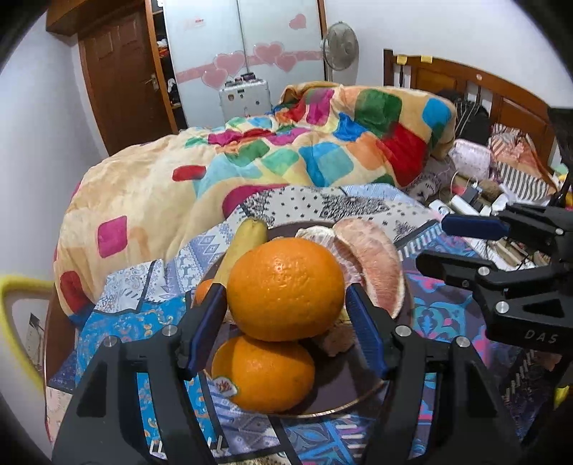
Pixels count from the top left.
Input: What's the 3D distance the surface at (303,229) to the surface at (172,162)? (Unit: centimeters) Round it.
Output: Around 49 cm.
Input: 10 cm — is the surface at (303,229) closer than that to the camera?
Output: no
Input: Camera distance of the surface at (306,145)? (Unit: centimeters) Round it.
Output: Roughly 51 cm.
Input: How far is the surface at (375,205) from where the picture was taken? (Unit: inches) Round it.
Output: 11 in or so.
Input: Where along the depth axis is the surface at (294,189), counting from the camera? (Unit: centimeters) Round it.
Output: The camera is 38 cm from the surface at (294,189).
